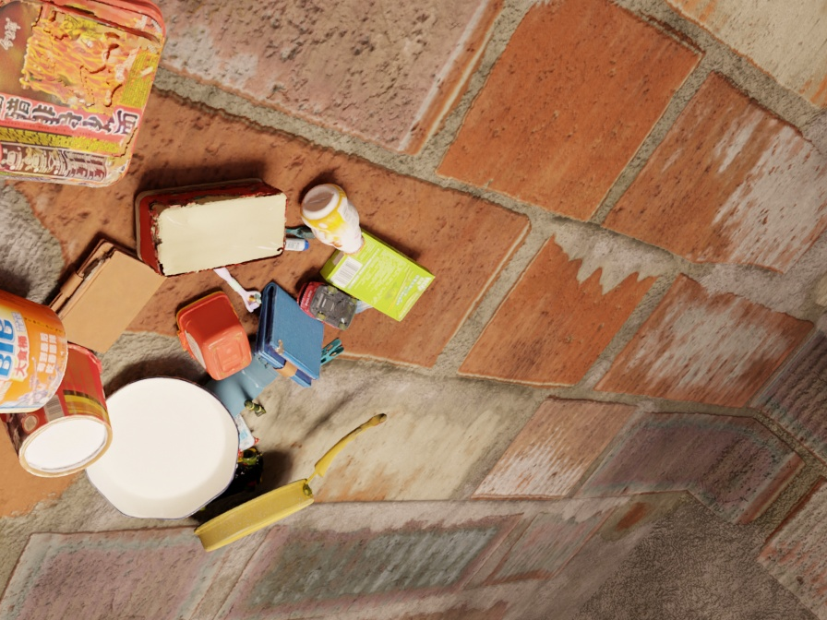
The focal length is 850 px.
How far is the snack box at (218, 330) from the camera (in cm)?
109.1
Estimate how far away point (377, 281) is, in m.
1.181
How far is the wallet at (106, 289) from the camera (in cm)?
99.2
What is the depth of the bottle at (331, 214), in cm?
108.1
